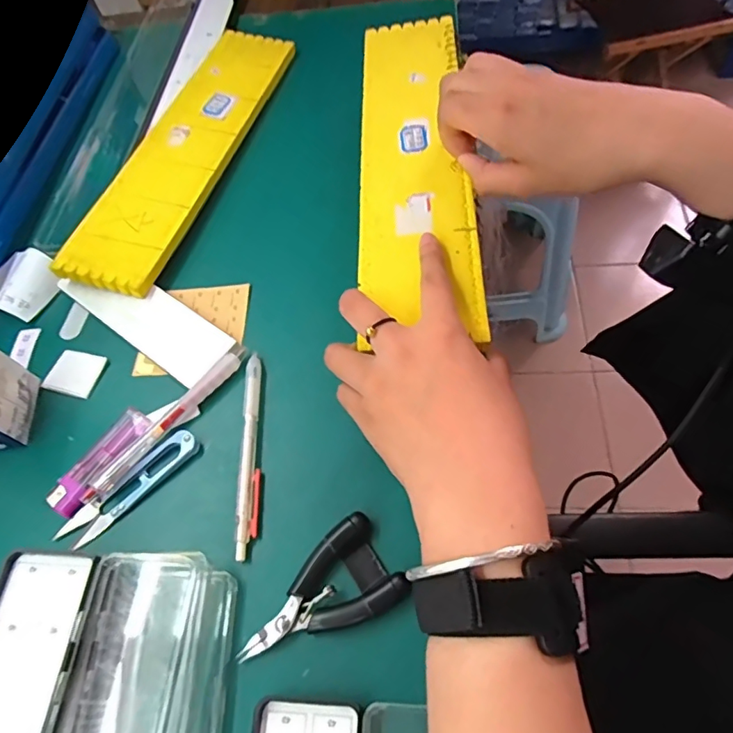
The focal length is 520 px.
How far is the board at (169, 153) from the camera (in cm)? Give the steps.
Edge pixels: (277, 39), (92, 287)
Physical span across the view: about 28.8 cm
Span in the image = sqrt((277 - 92)^2 + (287 - 39)^2) = 309 px
Distance = focal length * physical span / span in the image = 520 * 28.8 / 309 = 48.5 cm
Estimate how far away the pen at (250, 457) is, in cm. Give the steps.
Edge pixels: (255, 353), (240, 562)
Physical span across the view: about 13.8 cm
Span in the image = sqrt((255 - 240)^2 + (562 - 353)^2) = 210 px
Distance = focal length * physical span / span in the image = 520 * 13.8 / 210 = 34.2 cm
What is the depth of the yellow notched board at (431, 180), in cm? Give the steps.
Edge pixels: (440, 16), (478, 344)
Physical span across the view: about 25.3 cm
Span in the image = sqrt((478 - 440)^2 + (344 - 16)^2) = 330 px
Distance = focal length * physical span / span in the image = 520 * 25.3 / 330 = 39.9 cm
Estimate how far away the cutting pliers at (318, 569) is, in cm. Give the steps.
Edge pixels: (236, 661), (382, 563)
Physical span across the view: about 9.9 cm
Span in the image = sqrt((382 - 236)^2 + (661 - 563)^2) = 176 px
Distance = focal length * physical span / span in the image = 520 * 9.9 / 176 = 29.2 cm
